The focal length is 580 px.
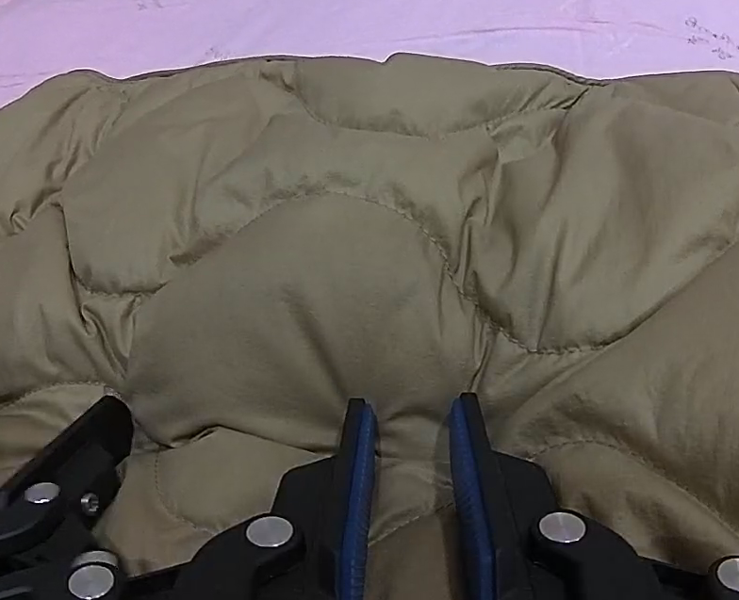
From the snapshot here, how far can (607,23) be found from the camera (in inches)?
12.36

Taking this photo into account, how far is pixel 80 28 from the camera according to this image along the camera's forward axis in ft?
1.548

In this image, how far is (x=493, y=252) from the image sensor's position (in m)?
0.134

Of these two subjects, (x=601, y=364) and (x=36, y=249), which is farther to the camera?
(x=36, y=249)

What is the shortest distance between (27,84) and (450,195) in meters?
0.467

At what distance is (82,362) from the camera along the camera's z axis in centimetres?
14.3

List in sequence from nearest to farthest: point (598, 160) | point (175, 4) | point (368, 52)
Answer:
point (598, 160), point (368, 52), point (175, 4)

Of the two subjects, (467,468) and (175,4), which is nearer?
(467,468)

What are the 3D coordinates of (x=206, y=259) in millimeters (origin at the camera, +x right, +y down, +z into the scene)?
(-40, -10, 138)

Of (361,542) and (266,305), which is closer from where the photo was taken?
(361,542)

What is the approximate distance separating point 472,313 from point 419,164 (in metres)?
0.042

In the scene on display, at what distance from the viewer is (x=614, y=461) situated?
0.102 meters

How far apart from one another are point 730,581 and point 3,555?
114mm

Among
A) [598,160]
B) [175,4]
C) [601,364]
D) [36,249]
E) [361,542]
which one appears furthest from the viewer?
[175,4]

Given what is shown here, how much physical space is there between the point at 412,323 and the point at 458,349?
0.012 metres

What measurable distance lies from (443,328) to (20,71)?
52.0 centimetres

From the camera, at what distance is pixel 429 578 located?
92 mm

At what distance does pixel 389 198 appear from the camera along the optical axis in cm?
14.2

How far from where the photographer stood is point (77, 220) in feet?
0.526

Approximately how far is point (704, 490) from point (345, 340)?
7.9 cm

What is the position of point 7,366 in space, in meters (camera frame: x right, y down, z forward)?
(-0.103, 0.020, 0.142)

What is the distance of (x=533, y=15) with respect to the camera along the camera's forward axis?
33.7 cm

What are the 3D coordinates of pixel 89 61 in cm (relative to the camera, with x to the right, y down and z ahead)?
(-24.8, -20.4, 43.7)
